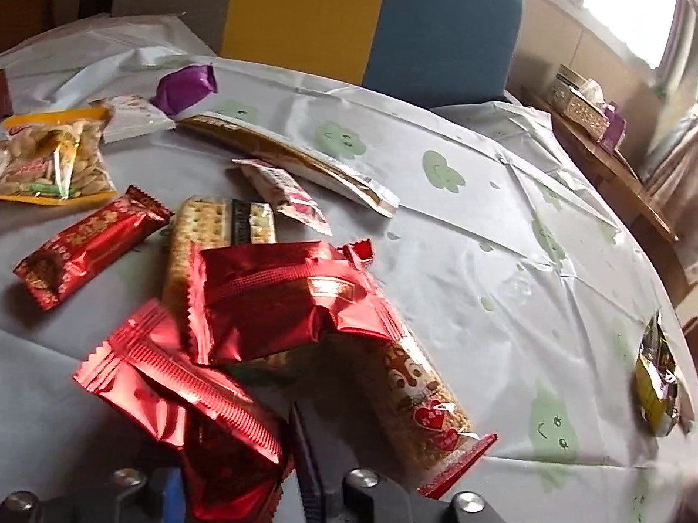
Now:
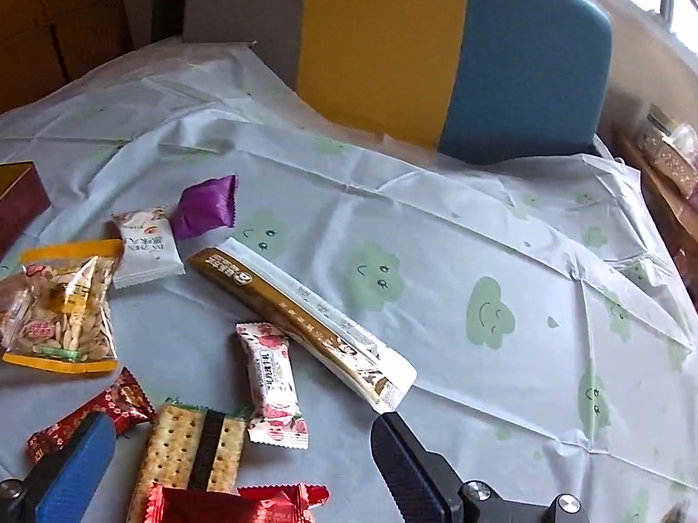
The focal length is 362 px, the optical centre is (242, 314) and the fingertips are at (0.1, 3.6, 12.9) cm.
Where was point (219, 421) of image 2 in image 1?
[246, 208]
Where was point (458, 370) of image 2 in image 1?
[430, 202]
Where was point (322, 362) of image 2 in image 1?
[319, 184]
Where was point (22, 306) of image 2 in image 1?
[4, 160]
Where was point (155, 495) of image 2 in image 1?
[195, 263]
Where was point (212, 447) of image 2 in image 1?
[245, 226]
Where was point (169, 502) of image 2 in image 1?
[214, 261]
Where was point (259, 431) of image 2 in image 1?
[289, 212]
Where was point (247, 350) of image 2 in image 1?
[250, 171]
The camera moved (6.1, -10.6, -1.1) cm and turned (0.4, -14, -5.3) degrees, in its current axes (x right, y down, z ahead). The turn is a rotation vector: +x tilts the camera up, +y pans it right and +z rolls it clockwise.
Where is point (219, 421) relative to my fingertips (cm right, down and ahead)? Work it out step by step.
Same point in image 1: (246, 208)
Lens distortion: small
With the camera's turn undone = (246, 208) rotated by (-0.4, 14, 5.3) degrees = (346, 212)
Disparity in y = 212 − 421 = -209 px
Pixels from centre = 212 − 314 = -102 px
Depth = (focal length × move down − pixels from centre × move ahead) / disparity = (362 × (-10.6) − (-102) × (-1.1)) / (-209) = (-3837.2 − 112.2) / (-209) = -3949.4 / (-209) = 18.9 cm
Right of the camera ≈ -1.2 cm
Down from the camera ≈ 5.8 cm
Offset = (right, down, depth) − fingertips = (-1.2, 5.8, 18.9) − (0.1, 3.6, 12.9) = (-1.3, 2.2, 6.0) cm
Between the fingers? no
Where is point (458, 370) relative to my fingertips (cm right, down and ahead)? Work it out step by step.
Same point in image 1: (430, 202)
Lens distortion: too large to triangulate
Depth ≈ 20.7 cm
Right of the camera ≈ 14.4 cm
Down from the camera ≈ 3.7 cm
Offset = (right, down, depth) − fingertips = (14.4, 3.7, 20.7) − (0.1, 3.6, 12.9) = (14.3, 0.1, 7.8) cm
Between the fingers? no
